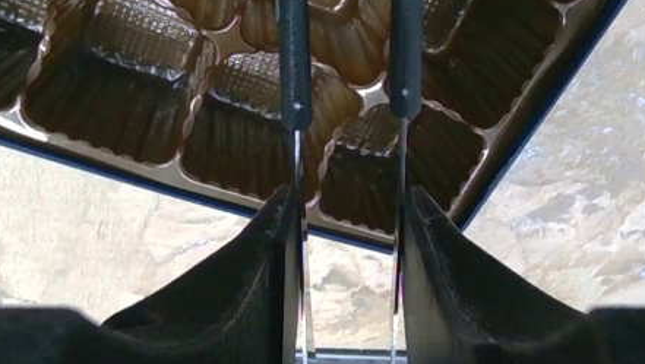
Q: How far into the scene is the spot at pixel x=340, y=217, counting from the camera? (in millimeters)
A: Roughly 199 millimeters.
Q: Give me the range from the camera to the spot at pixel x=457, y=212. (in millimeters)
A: Approximately 202 millimeters.
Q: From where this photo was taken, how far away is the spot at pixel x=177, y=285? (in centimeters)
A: 9.2 centimeters or so.
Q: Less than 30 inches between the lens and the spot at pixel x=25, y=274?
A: Yes
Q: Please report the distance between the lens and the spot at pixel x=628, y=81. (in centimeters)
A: It's about 24.9 centimeters away.
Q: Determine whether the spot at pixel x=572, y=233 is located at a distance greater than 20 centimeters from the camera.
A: Yes
